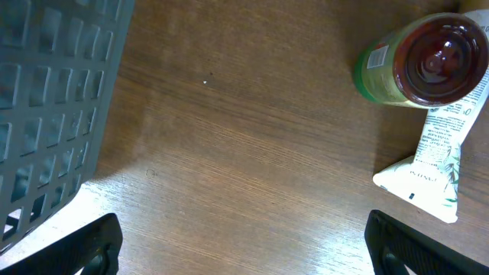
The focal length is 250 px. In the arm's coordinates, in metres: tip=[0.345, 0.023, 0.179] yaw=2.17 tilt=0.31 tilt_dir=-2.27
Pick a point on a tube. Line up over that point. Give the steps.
Tube: at (420, 179)
Going straight down, the gripper lands at: (259, 142)
Error right in the image: about 0.152 m
Error up in the image: about -0.023 m
Image right, in the arm's axes = (cos(yaw), sin(yaw)) = (cos(2.17), sin(2.17)) = (-0.564, 0.826)
Image up, in the arm's axes = (-sin(yaw), cos(yaw)) = (-0.826, -0.564)
Move = error right * image right + error up * image up = 0.152 * (-0.564, 0.826) + (-0.023) * (-0.826, -0.564) = (-0.067, 0.139) m
Target = tip + move = (0.345, 0.023) + (-0.067, 0.139) = (0.278, 0.162) m
Length of the move = sqrt((-0.067)^2 + 0.139^2) = 0.154 m
Lined up before the move (within 0.02 m)? 0.154 >= 0.02, so no
